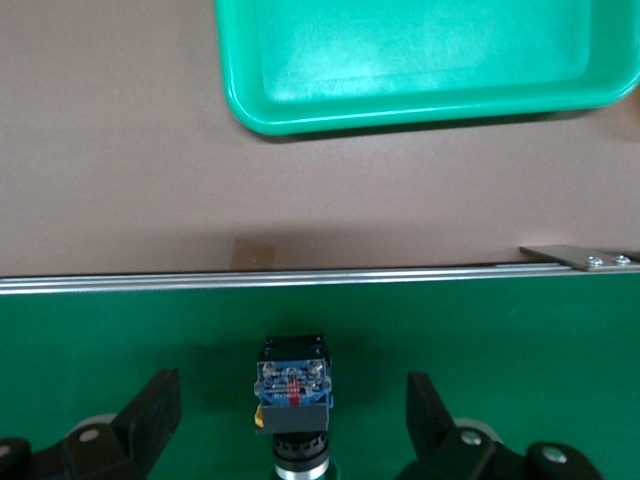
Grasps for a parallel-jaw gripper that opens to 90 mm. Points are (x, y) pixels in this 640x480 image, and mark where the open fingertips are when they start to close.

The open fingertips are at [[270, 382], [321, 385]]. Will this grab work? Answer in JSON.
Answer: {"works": false, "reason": "too_narrow"}

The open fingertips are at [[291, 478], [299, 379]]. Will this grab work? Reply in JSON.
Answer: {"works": false, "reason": "finger_hits_object"}

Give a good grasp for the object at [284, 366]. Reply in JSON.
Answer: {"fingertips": [[240, 374], [351, 371]]}

